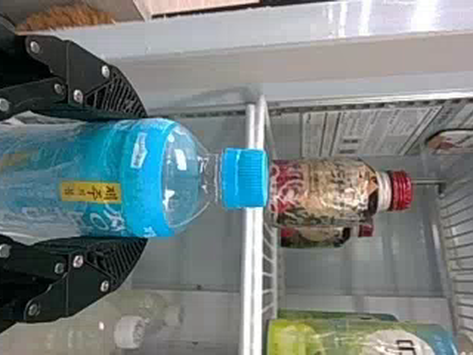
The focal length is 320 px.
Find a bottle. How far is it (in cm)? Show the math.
Position in the image: (121, 178)
Endpoints: (122, 121), (126, 235)
Apparent span = √((126 − 122)² + (235 − 121)²) = 114 px
Actual span ≈ 5.6 cm
Distance from the camera = focal length × actual span ÷ apparent span = 320 × 5.6 ÷ 114 = 15.7 cm
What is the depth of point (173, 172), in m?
0.155
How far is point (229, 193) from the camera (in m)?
0.164
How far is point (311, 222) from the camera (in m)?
0.289
